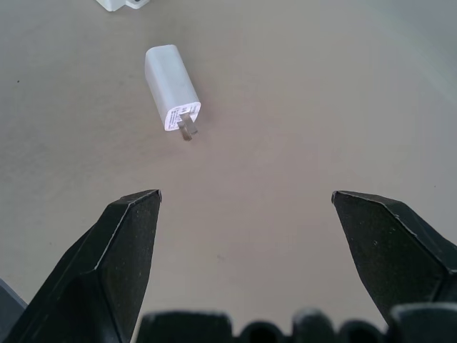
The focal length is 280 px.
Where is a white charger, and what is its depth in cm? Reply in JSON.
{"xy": [176, 100], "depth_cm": 18.8}
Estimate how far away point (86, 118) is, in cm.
18.8
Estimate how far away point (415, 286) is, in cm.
6.3
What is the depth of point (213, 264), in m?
0.172
